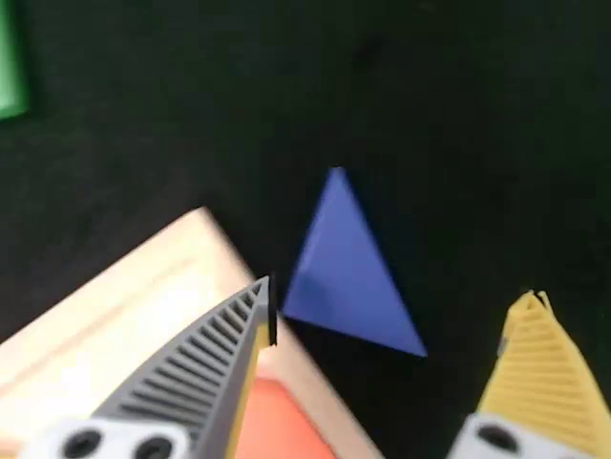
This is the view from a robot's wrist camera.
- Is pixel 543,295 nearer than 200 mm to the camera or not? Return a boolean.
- True
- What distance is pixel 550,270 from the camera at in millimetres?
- 139 mm.
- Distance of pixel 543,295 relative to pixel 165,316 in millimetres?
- 119 mm.
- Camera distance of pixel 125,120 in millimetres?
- 126 mm.
